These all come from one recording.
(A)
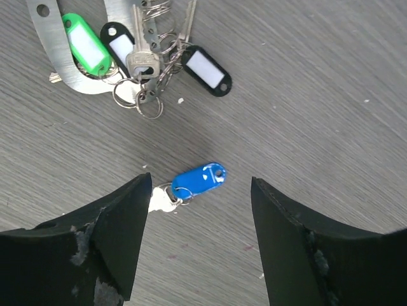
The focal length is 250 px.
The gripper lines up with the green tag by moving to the left.
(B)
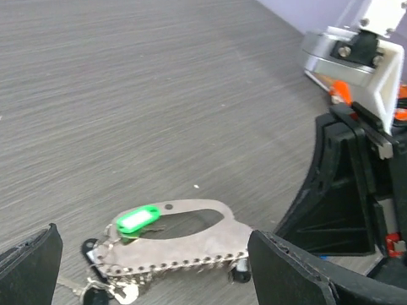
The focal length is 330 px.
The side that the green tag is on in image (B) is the left.
